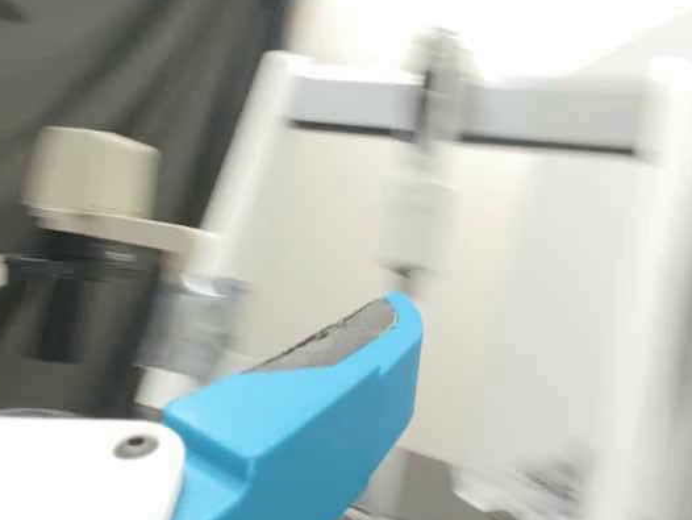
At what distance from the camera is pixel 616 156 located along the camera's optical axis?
36.0 cm

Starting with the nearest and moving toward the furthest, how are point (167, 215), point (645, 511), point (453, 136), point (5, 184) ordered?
point (645, 511) → point (453, 136) → point (5, 184) → point (167, 215)

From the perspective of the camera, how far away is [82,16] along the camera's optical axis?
101.8cm

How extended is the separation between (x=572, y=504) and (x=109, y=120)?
106.8cm

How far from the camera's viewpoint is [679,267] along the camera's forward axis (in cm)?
29.3

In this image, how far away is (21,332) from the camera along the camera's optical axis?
111.4cm

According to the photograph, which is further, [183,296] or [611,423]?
[183,296]

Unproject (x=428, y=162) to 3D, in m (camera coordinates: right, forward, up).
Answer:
(0.051, 0.359, 0.061)

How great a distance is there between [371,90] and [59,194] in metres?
0.266

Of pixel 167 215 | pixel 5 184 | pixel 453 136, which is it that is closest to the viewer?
pixel 453 136

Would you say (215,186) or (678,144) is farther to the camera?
(215,186)

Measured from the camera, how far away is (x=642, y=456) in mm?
287

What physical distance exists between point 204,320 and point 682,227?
28.5 centimetres

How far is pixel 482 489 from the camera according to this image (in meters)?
0.365

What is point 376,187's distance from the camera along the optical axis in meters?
1.210

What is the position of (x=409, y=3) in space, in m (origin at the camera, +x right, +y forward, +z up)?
(0.133, 1.192, 0.538)

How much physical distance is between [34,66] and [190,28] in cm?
34.5

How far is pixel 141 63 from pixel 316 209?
1.538 feet

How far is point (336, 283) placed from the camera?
4.059 ft

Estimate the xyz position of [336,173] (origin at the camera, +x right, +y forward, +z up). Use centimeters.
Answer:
(-2.2, 125.5, 19.2)

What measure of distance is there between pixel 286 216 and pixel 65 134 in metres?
0.838

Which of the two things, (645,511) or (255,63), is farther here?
(255,63)

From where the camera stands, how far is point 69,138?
1.516 ft
